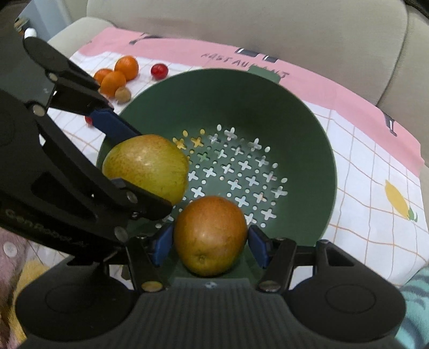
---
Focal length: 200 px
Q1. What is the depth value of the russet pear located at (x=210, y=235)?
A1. ~12.0cm

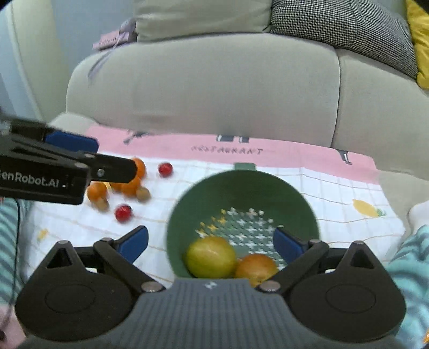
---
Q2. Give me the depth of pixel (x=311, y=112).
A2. ~43.6cm

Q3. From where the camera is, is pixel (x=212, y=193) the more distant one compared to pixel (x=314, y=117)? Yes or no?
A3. no

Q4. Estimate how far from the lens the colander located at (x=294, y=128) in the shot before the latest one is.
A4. ~16.9cm

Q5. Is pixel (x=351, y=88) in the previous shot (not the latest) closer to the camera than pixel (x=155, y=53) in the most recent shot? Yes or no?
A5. yes

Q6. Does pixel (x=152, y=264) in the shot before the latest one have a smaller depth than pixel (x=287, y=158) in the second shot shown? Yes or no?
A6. yes

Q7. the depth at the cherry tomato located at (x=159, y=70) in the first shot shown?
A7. ~28.8cm

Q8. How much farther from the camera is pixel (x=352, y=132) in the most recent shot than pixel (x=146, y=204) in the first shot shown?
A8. 31.0cm

